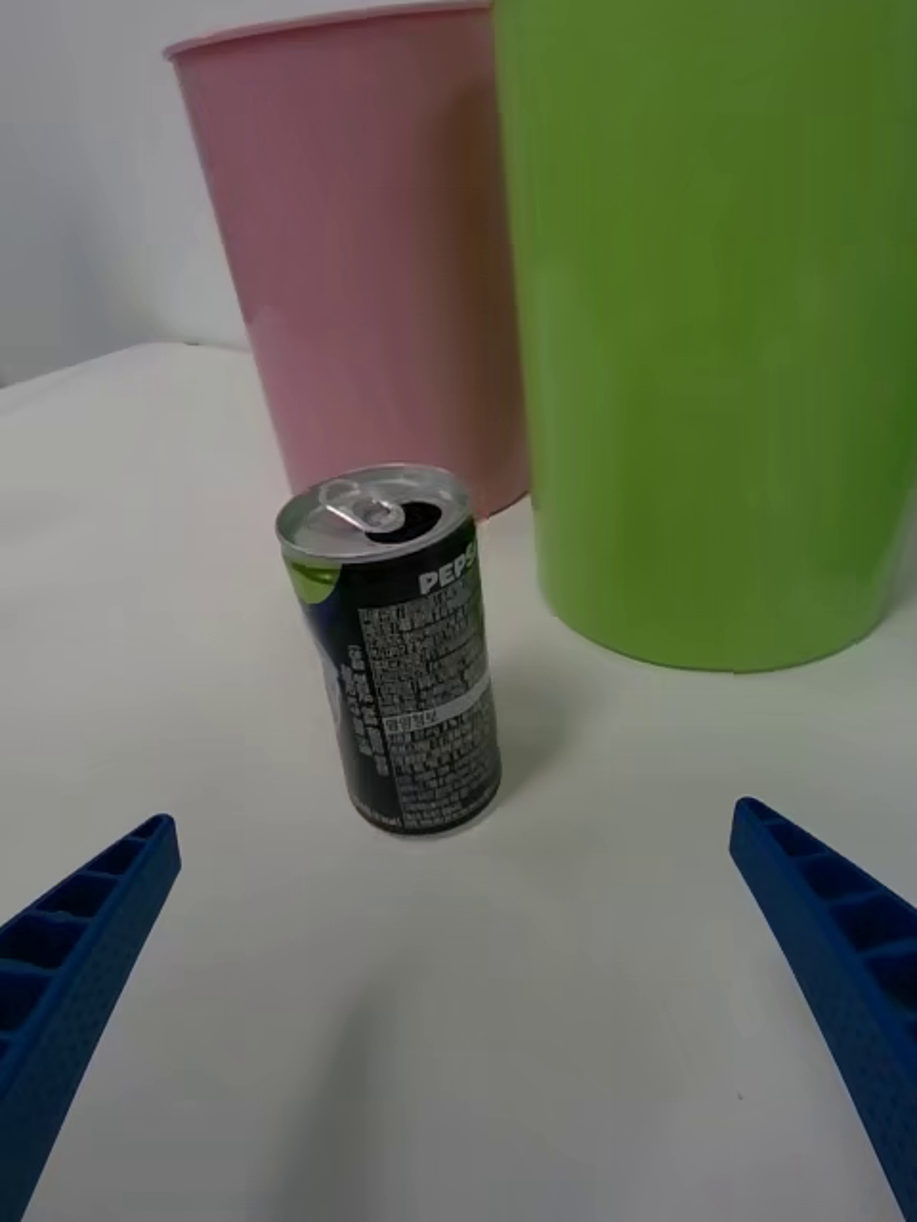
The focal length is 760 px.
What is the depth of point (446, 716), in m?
0.208
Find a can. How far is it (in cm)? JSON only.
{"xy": [390, 587], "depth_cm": 18.1}
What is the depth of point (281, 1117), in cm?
17.3
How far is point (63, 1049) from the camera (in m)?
0.095
